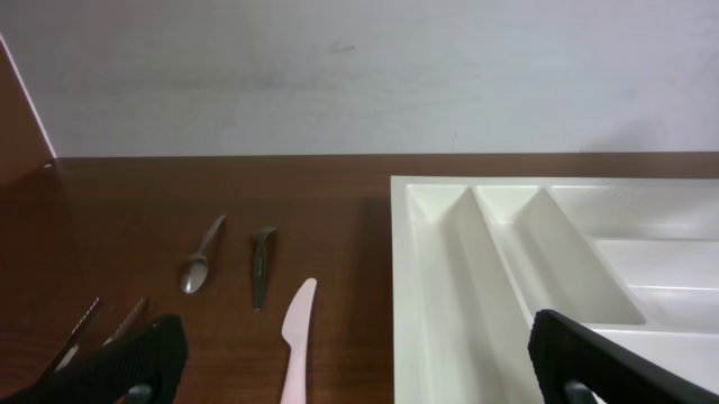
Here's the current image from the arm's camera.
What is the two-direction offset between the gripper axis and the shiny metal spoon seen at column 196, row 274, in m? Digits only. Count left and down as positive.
[0.161, 0.147]

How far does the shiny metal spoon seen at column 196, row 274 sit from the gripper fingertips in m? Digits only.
0.308

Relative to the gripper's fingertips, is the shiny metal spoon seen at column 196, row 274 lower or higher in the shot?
Higher

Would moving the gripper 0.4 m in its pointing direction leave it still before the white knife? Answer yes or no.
No

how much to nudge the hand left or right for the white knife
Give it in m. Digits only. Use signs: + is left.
0.054

